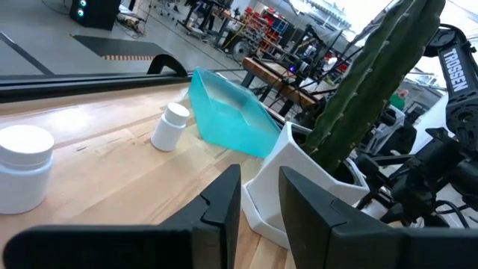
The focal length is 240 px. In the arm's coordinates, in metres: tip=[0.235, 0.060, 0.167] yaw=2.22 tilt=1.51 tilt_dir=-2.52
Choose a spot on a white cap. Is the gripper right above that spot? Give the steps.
White cap: at (27, 141)
Spot straight below the gripper: below the image
Gap right in the image: about -0.150 m
Gap up in the image: about 0.082 m
Image right, in the arm's axes = (cos(yaw), sin(yaw)) = (cos(2.22), sin(2.22)) = (-0.605, 0.797)
Image up, in the arm's axes = (-sin(yaw), cos(yaw)) = (-0.797, -0.605)
Move = gap right * image right + gap up * image up = -0.150 * (-0.605, 0.797) + 0.082 * (-0.797, -0.605) = (0.025, -0.169) m
New position = tip + move = (0.235, 0.060) + (0.025, -0.169) = (0.260, -0.109) m
Distance to move = sqrt(0.025^2 + (-0.169)^2) = 0.171 m
Lined up (within 0.02 m)? 0.171 >= 0.02, so no
